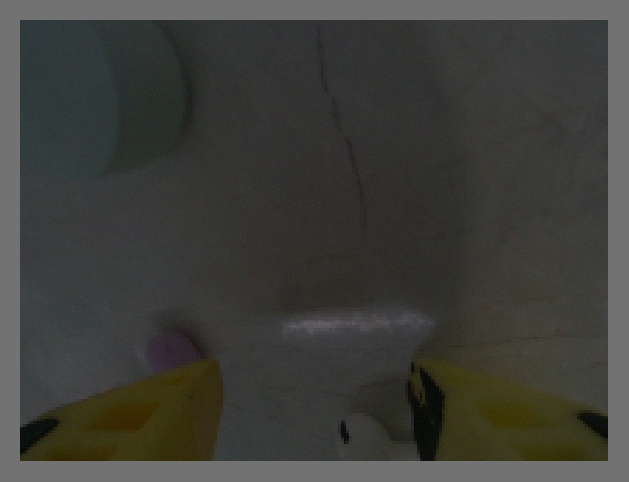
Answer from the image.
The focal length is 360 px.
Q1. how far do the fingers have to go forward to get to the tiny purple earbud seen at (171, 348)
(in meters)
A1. About 0.019 meters.

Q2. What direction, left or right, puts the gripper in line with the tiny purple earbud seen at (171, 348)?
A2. Left.

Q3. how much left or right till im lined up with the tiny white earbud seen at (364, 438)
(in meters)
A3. Right: 0.013 meters.

